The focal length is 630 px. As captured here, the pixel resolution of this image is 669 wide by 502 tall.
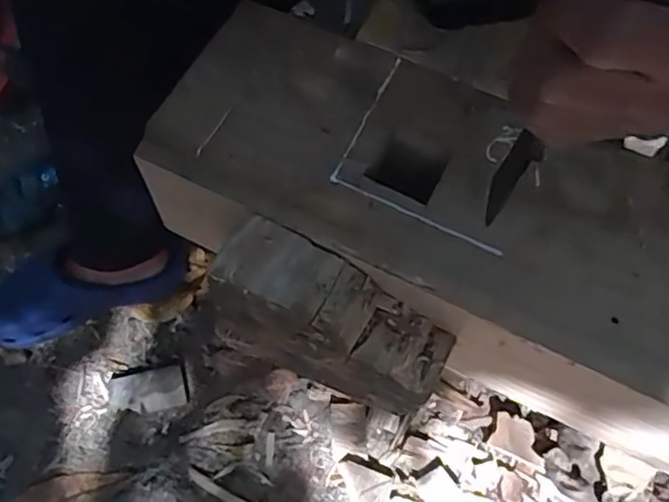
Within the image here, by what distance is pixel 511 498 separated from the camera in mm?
731

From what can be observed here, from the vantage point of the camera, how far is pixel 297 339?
442 millimetres

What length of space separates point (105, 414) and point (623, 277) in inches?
23.99

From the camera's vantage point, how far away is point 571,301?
0.414m

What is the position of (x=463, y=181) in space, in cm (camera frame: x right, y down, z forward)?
(9.1, -4.9, 44.6)

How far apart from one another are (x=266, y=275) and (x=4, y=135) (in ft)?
2.233

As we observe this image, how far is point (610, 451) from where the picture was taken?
28.16 inches

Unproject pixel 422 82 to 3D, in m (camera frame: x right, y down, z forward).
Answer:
(0.067, -0.128, 0.479)

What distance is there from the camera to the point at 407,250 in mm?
423

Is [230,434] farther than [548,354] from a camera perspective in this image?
Yes

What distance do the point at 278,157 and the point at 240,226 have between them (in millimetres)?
61

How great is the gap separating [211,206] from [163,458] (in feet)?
1.384

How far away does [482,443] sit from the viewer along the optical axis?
2.467 ft

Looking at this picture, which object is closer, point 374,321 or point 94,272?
point 374,321

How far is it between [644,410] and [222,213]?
31.2 cm

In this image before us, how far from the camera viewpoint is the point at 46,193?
32.31 inches

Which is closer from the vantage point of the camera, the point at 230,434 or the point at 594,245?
the point at 594,245

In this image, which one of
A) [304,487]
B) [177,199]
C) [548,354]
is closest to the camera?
[548,354]

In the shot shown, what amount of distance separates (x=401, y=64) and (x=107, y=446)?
0.565 meters

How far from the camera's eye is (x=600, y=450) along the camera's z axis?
0.712m

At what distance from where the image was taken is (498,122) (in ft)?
1.521

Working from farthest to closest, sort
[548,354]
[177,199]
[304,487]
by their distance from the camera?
[304,487]
[177,199]
[548,354]

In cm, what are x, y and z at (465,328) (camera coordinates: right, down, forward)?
(9.0, 5.3, 43.5)
